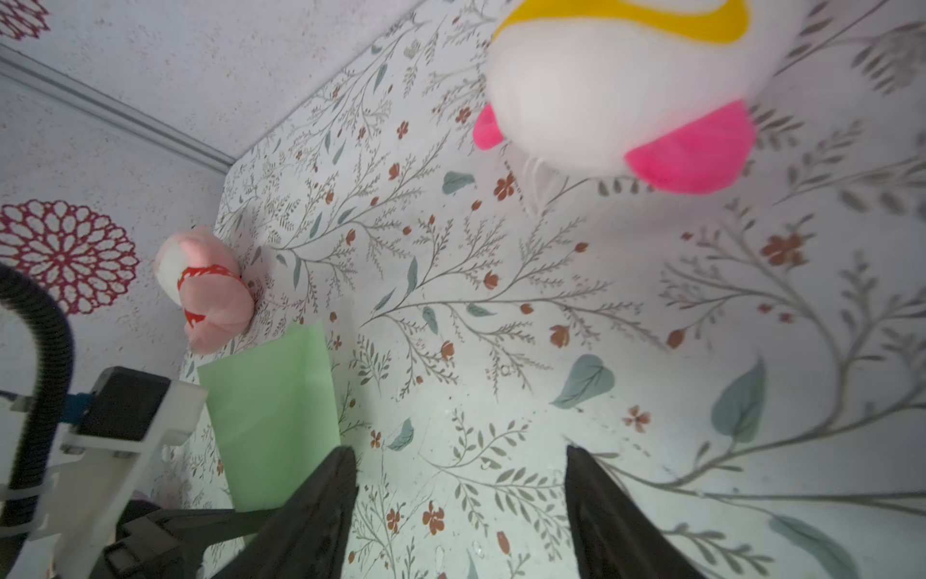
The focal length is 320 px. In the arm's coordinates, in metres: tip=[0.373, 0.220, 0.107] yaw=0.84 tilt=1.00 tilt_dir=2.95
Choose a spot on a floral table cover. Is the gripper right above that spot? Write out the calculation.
Floral table cover: pixel (702, 338)
Going straight down, the gripper lands at: (569, 439)
Offset right in the picture ≈ 0.063 m
Offset up in the picture ≈ 0.040 m
Picture right, in the arm's axes = (cos(yaw), sin(yaw)) = (cos(0.84), sin(0.84)) = (0.667, 0.745)
Picture up, in the arm's axes = (-sin(yaw), cos(yaw)) = (-0.745, 0.667)
Move = offset right × picture right + offset up × picture up = 0.063 × (0.667, 0.745) + 0.040 × (-0.745, 0.667) = (0.012, 0.074) m
Goal = tip + move = (0.373, 0.220) + (0.012, 0.074) = (0.385, 0.294) m
Length of the move = √(0.012² + 0.074²) = 0.075 m
Lined up (within 0.02 m)? 0.075 ≥ 0.02, so no
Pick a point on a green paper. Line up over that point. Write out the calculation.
Green paper: pixel (271, 387)
Going straight down, the gripper lands at: (569, 439)
Offset right in the picture ≈ -0.182 m
Offset up in the picture ≈ 0.028 m
Picture right, in the arm's axes = (cos(yaw), sin(yaw)) = (cos(0.84), sin(0.84)) = (0.667, 0.745)
Picture up, in the arm's axes = (-sin(yaw), cos(yaw)) = (-0.745, 0.667)
Move = offset right × picture right + offset up × picture up = -0.182 × (0.667, 0.745) + 0.028 × (-0.745, 0.667) = (-0.142, -0.117) m
Goal = tip + move = (0.373, 0.220) + (-0.142, -0.117) = (0.231, 0.103) m
Length of the move = √((-0.142)² + (-0.117)²) = 0.184 m
Already lined up (within 0.02 m)? 0.184 ≥ 0.02, so no
